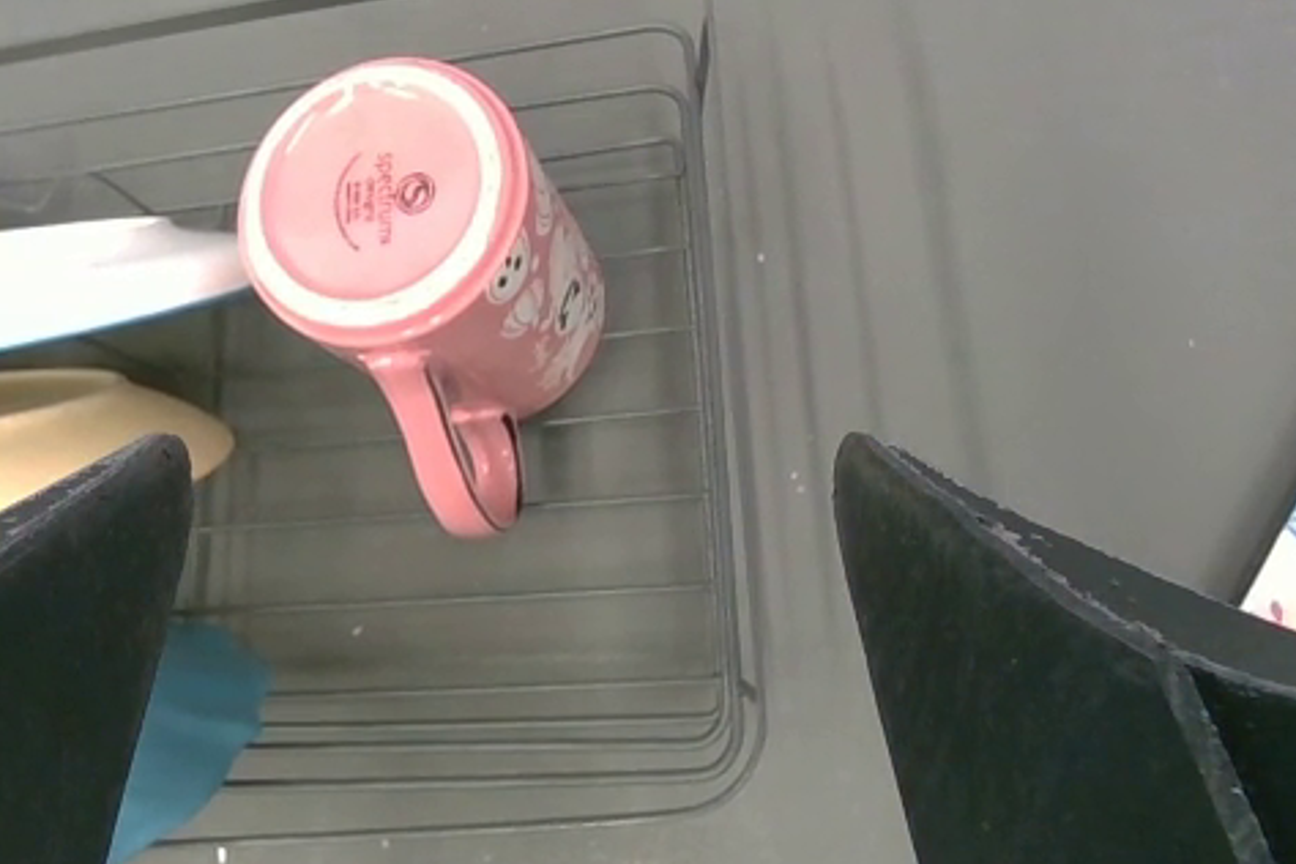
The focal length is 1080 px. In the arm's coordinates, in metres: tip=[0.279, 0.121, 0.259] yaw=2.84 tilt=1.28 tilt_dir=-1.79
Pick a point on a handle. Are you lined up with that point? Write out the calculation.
Handle: pixel (463, 447)
Spot straight below the gripper: (692, 638)
Offset right in the picture: about -0.058 m
Offset up in the picture: about 0.050 m
Picture right, in the arm's axes = (cos(yaw), sin(yaw)) = (cos(2.84), sin(2.84)) = (-0.955, 0.297)
Picture up, in the arm's axes = (-sin(yaw), cos(yaw)) = (-0.297, -0.955)
Move = offset right * picture right + offset up * picture up = -0.058 * (-0.955, 0.297) + 0.050 * (-0.297, -0.955) = (0.041, -0.065) m
New position = tip + move = (0.279, 0.121) + (0.041, -0.065) = (0.320, 0.056) m
Length of the move = sqrt(0.041^2 + (-0.065)^2) = 0.077 m
Lined up (within 0.02 m)? 0.077 >= 0.02, so no
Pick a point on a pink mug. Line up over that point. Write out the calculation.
Pink mug: pixel (414, 241)
Spot straight below the gripper: (692, 638)
Offset right in the picture: about -0.055 m
Offset up in the picture: about 0.090 m
Picture right, in the arm's axes = (cos(yaw), sin(yaw)) = (cos(2.84), sin(2.84)) = (-0.955, 0.297)
Picture up, in the arm's axes = (-sin(yaw), cos(yaw)) = (-0.297, -0.955)
Move = offset right * picture right + offset up * picture up = -0.055 * (-0.955, 0.297) + 0.090 * (-0.297, -0.955) = (0.026, -0.102) m
New position = tip + move = (0.279, 0.121) + (0.026, -0.102) = (0.305, 0.019) m
Length of the move = sqrt(0.026^2 + (-0.102)^2) = 0.105 m
Lined up already (within 0.02 m)? 0.105 >= 0.02, so no
